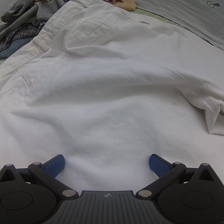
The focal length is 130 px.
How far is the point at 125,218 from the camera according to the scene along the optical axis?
0.130 feet

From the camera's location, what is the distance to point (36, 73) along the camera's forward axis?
17.8cm

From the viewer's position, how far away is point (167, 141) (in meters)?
0.14

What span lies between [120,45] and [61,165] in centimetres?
22.9

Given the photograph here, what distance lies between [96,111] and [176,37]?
0.33m

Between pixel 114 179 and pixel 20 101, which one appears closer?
pixel 114 179

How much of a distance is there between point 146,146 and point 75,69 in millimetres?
134

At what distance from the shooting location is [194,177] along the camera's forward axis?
0.208 ft

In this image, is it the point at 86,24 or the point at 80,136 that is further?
the point at 86,24

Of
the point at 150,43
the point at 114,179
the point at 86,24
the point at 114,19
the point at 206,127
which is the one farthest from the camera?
the point at 150,43

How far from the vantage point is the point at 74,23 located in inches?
7.68

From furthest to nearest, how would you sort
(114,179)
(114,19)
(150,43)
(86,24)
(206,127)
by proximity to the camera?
(150,43) > (114,19) > (86,24) > (206,127) > (114,179)

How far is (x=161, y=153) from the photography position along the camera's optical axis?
0.442 ft

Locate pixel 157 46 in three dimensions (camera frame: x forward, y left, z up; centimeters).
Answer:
(25.9, -10.5, 15.3)

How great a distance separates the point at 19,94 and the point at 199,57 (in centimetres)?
40.7

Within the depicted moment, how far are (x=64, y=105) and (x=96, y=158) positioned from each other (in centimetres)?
7.6

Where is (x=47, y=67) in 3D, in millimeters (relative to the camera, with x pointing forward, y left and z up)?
(183, 104, 75)

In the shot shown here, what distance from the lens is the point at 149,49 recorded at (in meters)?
0.25

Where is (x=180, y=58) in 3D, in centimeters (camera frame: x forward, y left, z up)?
(24.7, -15.4, 12.6)

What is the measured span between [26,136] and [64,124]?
0.183 feet

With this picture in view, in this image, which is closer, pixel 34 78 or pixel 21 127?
pixel 21 127

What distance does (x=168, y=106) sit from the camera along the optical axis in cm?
16.3

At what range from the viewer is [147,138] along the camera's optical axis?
0.464 ft
